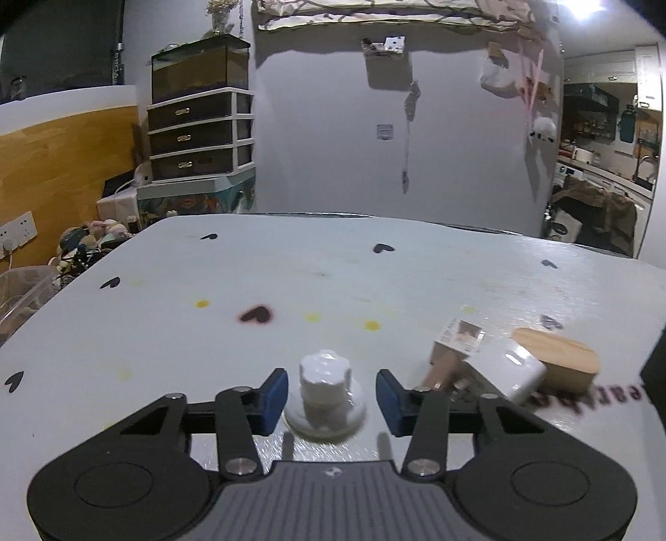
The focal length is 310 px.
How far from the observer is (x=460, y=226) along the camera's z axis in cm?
47.2

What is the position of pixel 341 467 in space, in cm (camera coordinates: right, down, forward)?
(0.2, 3.6, 6.1)

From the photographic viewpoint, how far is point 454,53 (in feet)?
2.34

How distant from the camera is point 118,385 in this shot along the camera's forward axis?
0.19m

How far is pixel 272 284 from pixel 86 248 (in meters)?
0.73

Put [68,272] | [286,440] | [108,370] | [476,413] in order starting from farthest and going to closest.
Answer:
[68,272] > [108,370] > [286,440] > [476,413]

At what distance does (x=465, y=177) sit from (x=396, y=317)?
3.024ft

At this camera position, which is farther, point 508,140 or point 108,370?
point 508,140

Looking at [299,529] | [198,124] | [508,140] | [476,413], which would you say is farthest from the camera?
[508,140]

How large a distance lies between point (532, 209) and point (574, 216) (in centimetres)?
17.6

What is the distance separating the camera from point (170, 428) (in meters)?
0.07

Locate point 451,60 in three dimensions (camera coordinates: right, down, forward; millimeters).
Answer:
(394, -805, 732)

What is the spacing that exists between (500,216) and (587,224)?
364mm

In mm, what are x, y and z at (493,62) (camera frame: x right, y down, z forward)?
(540, -810, 695)

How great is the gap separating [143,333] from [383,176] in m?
0.96

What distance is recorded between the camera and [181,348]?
22.8 centimetres

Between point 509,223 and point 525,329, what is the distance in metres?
1.00

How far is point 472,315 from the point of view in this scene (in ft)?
0.89

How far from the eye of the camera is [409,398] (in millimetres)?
103

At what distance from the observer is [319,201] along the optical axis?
1.09 m

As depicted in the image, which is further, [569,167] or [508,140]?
[569,167]

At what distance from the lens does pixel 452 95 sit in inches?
31.80

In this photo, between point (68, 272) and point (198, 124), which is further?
point (198, 124)
